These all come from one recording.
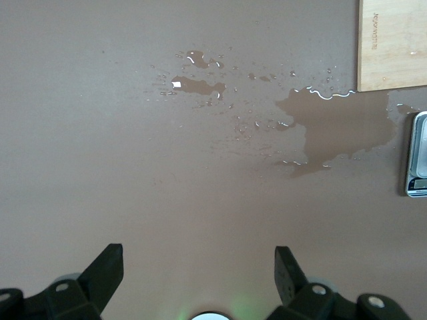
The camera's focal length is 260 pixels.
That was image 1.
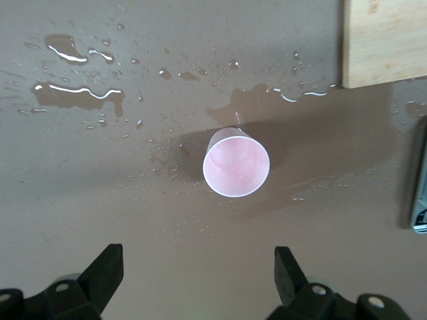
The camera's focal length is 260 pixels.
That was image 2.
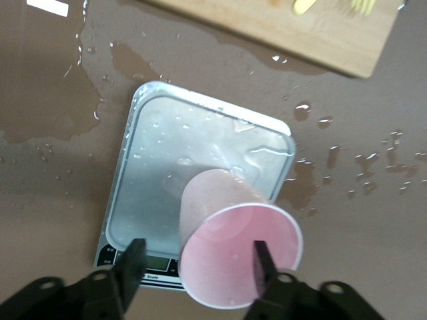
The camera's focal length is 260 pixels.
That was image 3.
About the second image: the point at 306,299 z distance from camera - 99 mm
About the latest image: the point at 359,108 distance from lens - 274 mm
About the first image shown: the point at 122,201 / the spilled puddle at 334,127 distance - 529 mm
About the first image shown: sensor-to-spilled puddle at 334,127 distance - 593 mm
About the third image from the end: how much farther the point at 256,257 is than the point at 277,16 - 133 mm
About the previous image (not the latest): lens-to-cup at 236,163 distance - 383 mm
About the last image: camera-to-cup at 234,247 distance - 207 mm
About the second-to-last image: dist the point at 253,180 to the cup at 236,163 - 66 mm
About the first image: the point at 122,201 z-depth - 626 mm
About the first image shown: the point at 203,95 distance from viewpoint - 571 mm
